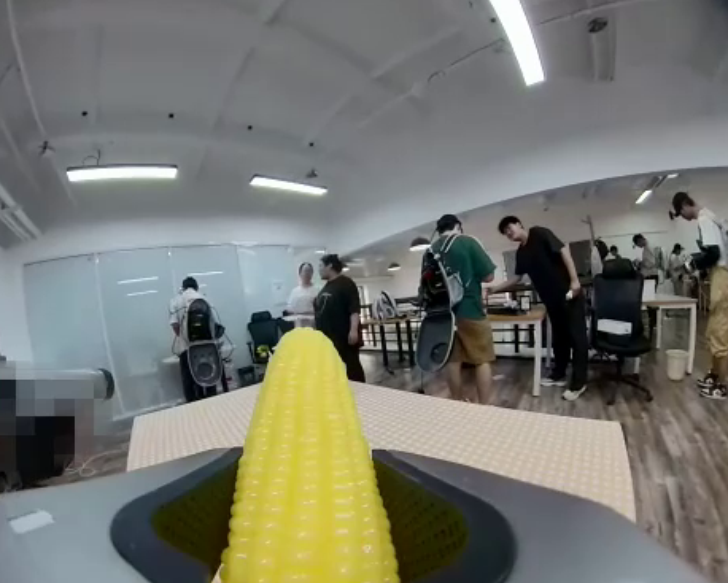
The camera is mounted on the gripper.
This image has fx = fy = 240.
- Out of the spot at (x=135, y=231) and the spot at (x=193, y=170), which one is the farther away?
= spot at (x=193, y=170)
- How far is the spot at (x=182, y=305) from me, looking through this camera? (in m) Digits only.
= 2.03
- Depth estimate for the spot at (x=290, y=285), please. (in m) Digits only.
= 4.21
